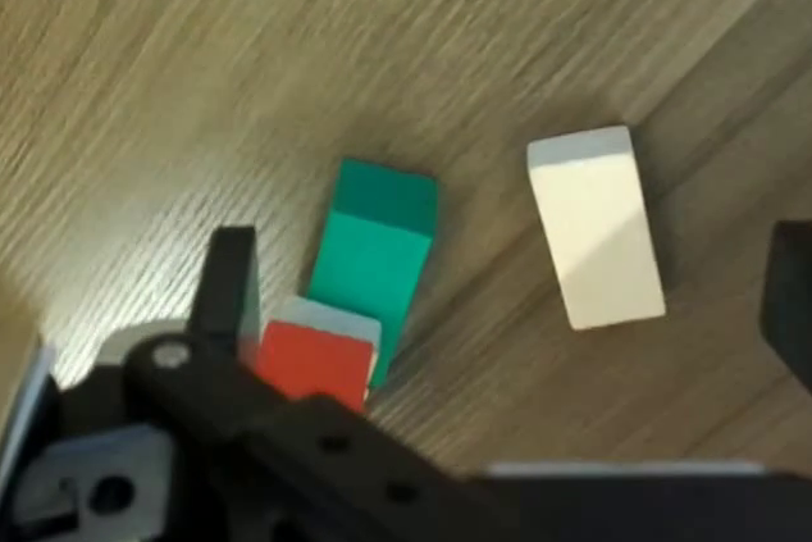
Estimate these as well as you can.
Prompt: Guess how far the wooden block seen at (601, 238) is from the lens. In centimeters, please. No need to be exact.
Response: 27 centimeters.

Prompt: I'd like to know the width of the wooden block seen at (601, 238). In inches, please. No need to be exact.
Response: 1 inch.

